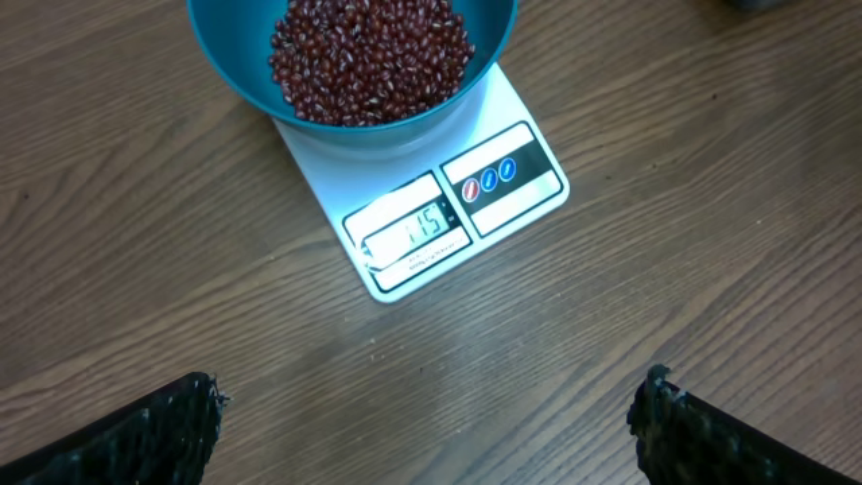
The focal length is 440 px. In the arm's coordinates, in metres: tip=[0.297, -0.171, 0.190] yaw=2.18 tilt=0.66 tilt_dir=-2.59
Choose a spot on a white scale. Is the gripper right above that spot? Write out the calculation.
White scale: at (426, 197)
Going straight down, the gripper lands at: (418, 354)
Offset right in the image: about 0.004 m
Offset up in the image: about 0.101 m
Image right, in the arm's axes = (cos(yaw), sin(yaw)) = (cos(2.18), sin(2.18)) = (-0.572, 0.820)
Image up, in the arm's axes = (-sin(yaw), cos(yaw)) = (-0.820, -0.572)
Move = offset right * image right + offset up * image up = 0.004 * (-0.572, 0.820) + 0.101 * (-0.820, -0.572) = (-0.085, -0.054) m
Goal = tip + move = (0.297, -0.171) + (-0.085, -0.054) = (0.212, -0.225) m
Distance to move = sqrt((-0.085)^2 + (-0.054)^2) = 0.101 m
Lined up (within 0.02 m)? 0.101 >= 0.02, so no
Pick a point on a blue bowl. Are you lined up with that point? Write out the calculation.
Blue bowl: at (232, 22)
Going straight down, the gripper lands at: (418, 354)
Offset right in the image: about -0.108 m
Offset up in the image: about 0.185 m
Image right, in the arm's axes = (cos(yaw), sin(yaw)) = (cos(2.18), sin(2.18)) = (-0.572, 0.820)
Image up, in the arm's axes = (-sin(yaw), cos(yaw)) = (-0.820, -0.572)
Move = offset right * image right + offset up * image up = -0.108 * (-0.572, 0.820) + 0.185 * (-0.820, -0.572) = (-0.090, -0.194) m
Goal = tip + move = (0.297, -0.171) + (-0.090, -0.194) = (0.207, -0.365) m
Distance to move = sqrt((-0.090)^2 + (-0.194)^2) = 0.214 m
Lined up (within 0.02 m)? 0.214 >= 0.02, so no
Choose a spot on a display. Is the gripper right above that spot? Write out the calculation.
Display: at (418, 229)
Going straight down, the gripper lands at: (418, 354)
Offset right in the image: about -0.001 m
Offset up in the image: about 0.080 m
Image right, in the arm's axes = (cos(yaw), sin(yaw)) = (cos(2.18), sin(2.18)) = (-0.572, 0.820)
Image up, in the arm's axes = (-sin(yaw), cos(yaw)) = (-0.820, -0.572)
Move = offset right * image right + offset up * image up = -0.001 * (-0.572, 0.820) + 0.080 * (-0.820, -0.572) = (-0.065, -0.047) m
Goal = tip + move = (0.297, -0.171) + (-0.065, -0.047) = (0.232, -0.218) m
Distance to move = sqrt((-0.065)^2 + (-0.047)^2) = 0.080 m
Lined up (within 0.02 m)? 0.080 >= 0.02, so no
